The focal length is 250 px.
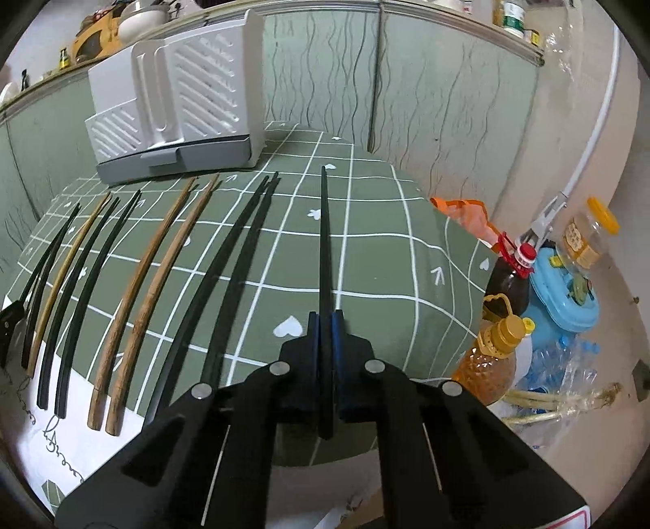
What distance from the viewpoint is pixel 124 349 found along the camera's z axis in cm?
10.9

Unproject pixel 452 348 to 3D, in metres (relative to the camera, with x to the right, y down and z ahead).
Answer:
(0.105, 0.072, 0.173)

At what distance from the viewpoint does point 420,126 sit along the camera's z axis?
52.4 centimetres

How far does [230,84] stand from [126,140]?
15.5 centimetres

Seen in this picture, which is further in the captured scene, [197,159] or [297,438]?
[197,159]

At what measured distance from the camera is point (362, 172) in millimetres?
257

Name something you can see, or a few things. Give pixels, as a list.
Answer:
- jar (589, 232)
- blue container (565, 297)

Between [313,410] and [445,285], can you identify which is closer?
[313,410]

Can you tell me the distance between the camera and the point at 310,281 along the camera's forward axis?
151 mm

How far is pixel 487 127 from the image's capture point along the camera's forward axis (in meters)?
0.477

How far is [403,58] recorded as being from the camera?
16.17 inches

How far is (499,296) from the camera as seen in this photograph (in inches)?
12.59

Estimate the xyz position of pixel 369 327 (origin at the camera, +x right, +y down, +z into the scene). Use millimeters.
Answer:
(25, 37, 131)

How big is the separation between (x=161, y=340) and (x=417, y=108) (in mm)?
644

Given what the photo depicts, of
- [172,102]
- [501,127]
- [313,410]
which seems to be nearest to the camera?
[313,410]

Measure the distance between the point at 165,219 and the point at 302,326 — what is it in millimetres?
151

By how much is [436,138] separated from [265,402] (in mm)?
664

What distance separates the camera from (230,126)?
0.731ft
